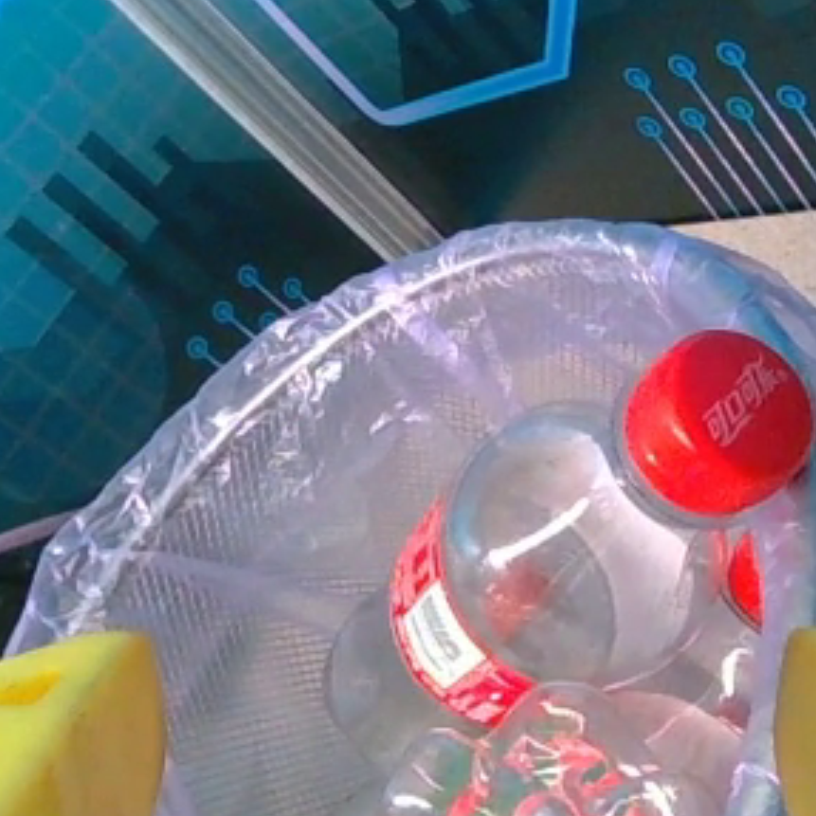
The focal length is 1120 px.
| grip width for the bottle at (570, 561) | 59 mm. |
| depth reading for the bottle at (570, 561) | 229 mm. |
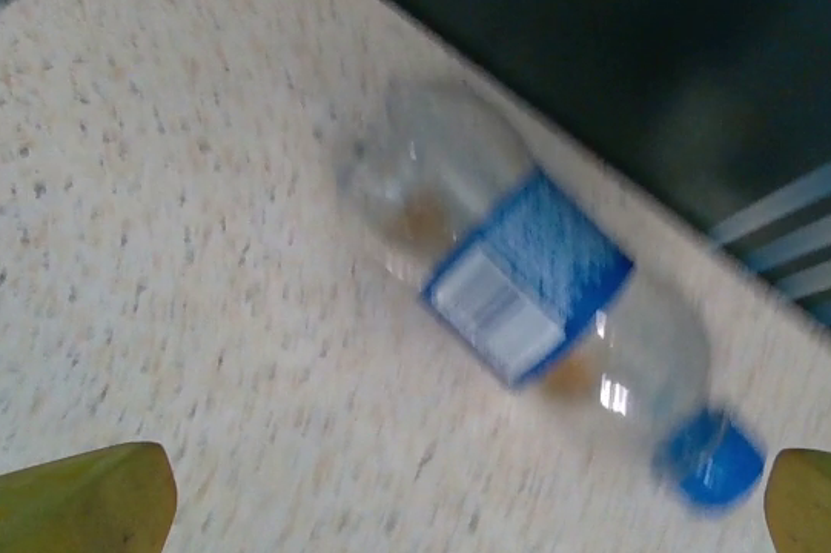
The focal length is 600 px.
| depth reading for the bottle at (579, 326) | 168 mm. |
